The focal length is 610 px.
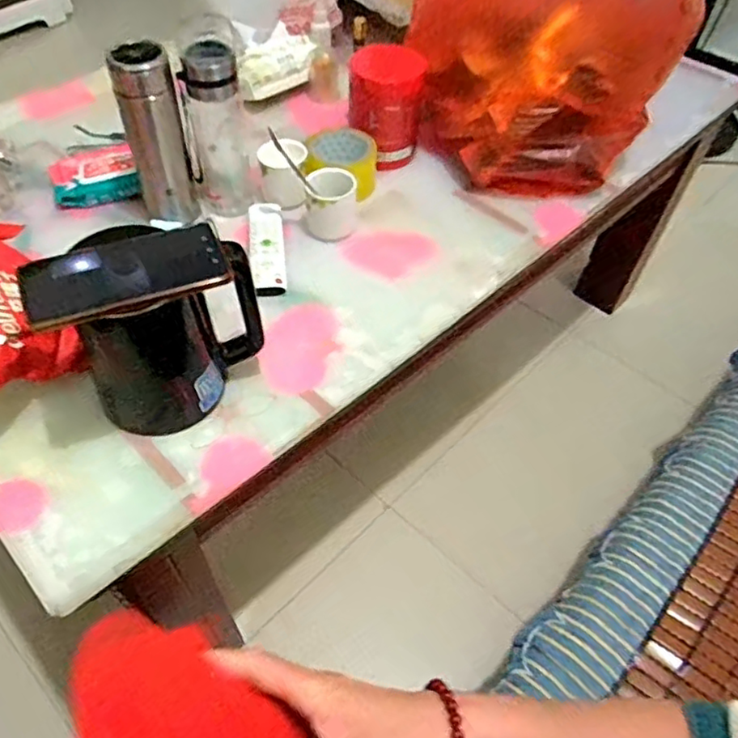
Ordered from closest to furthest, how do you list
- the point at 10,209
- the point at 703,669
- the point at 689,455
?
1. the point at 703,669
2. the point at 689,455
3. the point at 10,209

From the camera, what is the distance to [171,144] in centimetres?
75.5

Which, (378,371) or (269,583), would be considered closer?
(378,371)

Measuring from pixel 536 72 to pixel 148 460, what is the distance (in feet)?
2.291

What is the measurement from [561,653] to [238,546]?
24.54 inches

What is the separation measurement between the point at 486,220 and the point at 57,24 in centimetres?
214.9

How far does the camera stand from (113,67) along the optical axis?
674 millimetres

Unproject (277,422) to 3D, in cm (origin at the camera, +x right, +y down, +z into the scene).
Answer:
(-9.7, 5.8, 63.8)

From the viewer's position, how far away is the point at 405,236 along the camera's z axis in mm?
853

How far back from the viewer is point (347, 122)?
92.4cm

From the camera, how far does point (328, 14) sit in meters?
1.051

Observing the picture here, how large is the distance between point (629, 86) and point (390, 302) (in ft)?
1.366

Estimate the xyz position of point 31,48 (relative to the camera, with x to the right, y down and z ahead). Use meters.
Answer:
(-1.224, -1.151, 2.222)

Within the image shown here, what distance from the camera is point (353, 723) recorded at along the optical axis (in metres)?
0.328

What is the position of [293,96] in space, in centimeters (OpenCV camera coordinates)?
(-12.8, -44.8, 103.9)

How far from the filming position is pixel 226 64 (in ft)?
2.338

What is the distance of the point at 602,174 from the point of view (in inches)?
34.81

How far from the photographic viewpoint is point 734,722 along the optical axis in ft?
1.190

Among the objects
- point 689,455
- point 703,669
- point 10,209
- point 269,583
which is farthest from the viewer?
point 269,583

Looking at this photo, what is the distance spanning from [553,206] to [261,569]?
29.57 inches

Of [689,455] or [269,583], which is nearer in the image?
[689,455]

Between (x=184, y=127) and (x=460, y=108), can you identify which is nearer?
(x=184, y=127)

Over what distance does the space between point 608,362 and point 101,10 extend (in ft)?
7.282
